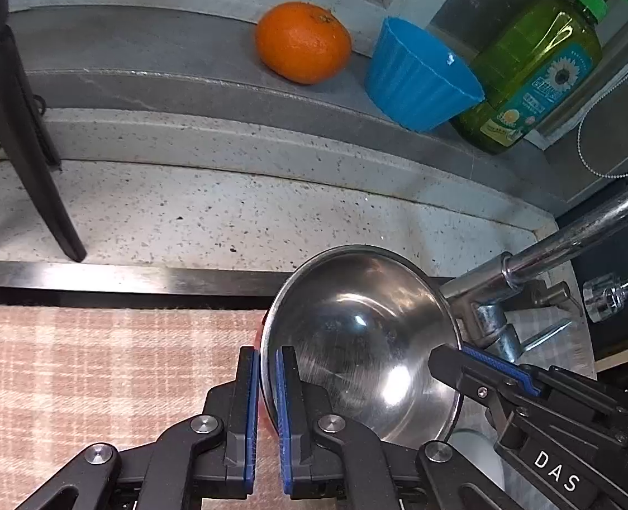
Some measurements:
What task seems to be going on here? A gripper seems to be picking up or moving a metal bowl.
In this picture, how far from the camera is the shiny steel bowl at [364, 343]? 172 mm
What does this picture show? Black gripper jaws hold a shiny metal bowl over a pink checked cloth near a faucet, with an orange fruit, a blue fluted cup and a green bottle on the ledge behind.
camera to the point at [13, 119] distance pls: 101 mm
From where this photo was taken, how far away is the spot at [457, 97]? 242 mm
